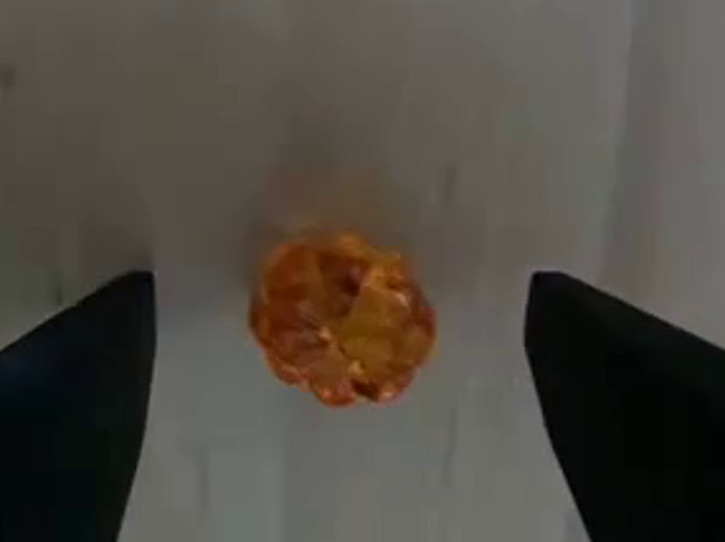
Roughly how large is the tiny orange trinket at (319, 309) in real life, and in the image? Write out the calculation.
Actual size ≈ 2.3 cm
Edges: (259, 283), (426, 356)
Size in pixels = √((426 − 259)² + (356 − 283)²) = 182 px
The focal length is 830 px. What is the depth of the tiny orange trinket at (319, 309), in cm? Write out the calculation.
Depth = focal length × actual size / size in pixels = 830 × 2.3 / 182 = 10.5 cm
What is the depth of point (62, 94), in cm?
9.5
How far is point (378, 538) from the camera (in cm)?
12.3
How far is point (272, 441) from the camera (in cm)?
11.5
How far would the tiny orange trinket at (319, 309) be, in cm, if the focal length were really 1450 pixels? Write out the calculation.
Depth = focal length × actual size / size in pixels = 1450 × 2.3 / 182 = 18.3 cm
